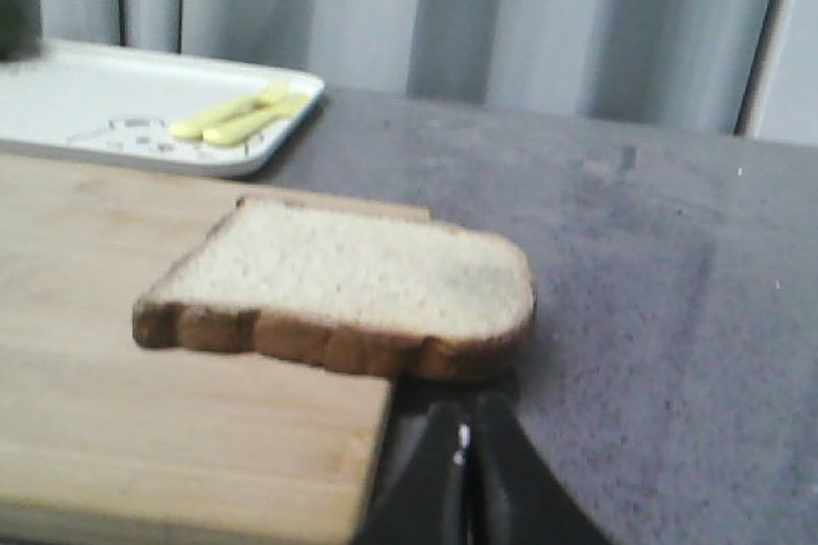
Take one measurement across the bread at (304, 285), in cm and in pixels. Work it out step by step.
True span ≈ 13.8 cm
Opposite edges: (169, 268), (531, 315)
Span in the image = √((531 − 169)² + (315 − 268)²) = 365 px
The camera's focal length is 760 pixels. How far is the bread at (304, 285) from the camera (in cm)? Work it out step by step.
Distance from the camera = focal length × true span ÷ span in the image = 760 × 13.8 ÷ 365 = 28.7 cm
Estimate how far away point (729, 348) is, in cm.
34.8
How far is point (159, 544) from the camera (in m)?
0.201
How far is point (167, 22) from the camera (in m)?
0.724
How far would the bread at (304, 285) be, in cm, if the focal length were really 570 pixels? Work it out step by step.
Distance from the camera = focal length × true span ÷ span in the image = 570 × 13.8 ÷ 365 = 21.6 cm
